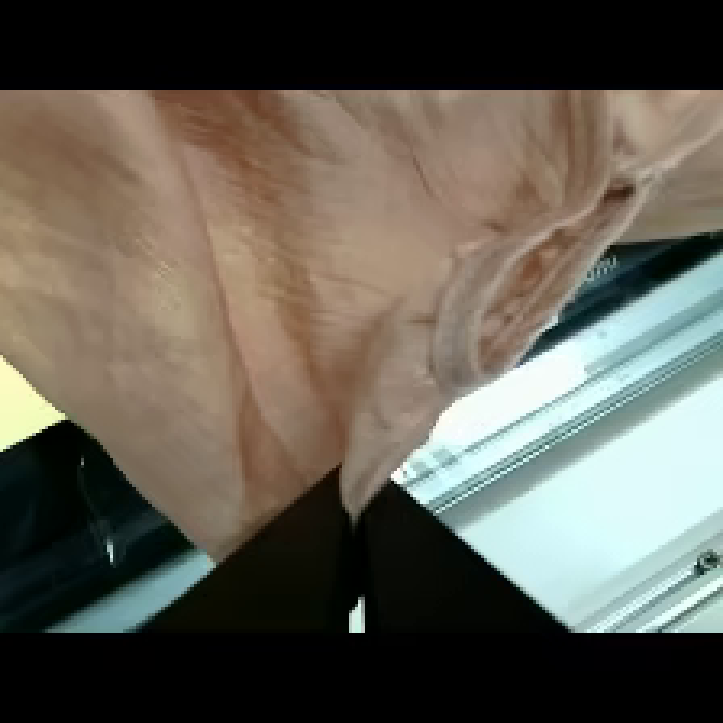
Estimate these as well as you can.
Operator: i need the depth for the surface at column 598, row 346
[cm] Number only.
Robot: 27.1
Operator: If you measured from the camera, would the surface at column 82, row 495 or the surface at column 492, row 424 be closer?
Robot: surface at column 82, row 495
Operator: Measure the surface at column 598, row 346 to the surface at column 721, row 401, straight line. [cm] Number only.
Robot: 6.4
